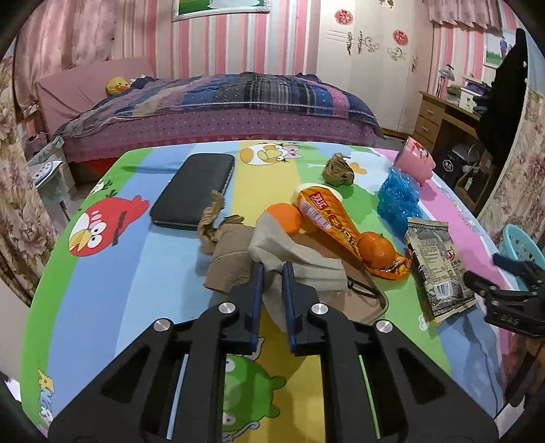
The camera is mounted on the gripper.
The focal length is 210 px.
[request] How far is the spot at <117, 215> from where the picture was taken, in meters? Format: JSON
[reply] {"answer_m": 0.231}
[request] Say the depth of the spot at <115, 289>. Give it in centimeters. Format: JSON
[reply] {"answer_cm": 15.4}
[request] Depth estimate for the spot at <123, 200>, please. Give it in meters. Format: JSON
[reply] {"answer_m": 0.255}
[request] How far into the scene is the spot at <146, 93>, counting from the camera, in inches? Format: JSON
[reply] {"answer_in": 47.6}
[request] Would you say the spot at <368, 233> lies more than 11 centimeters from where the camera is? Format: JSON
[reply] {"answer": true}
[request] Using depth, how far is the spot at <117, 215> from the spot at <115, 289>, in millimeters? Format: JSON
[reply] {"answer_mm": 122}
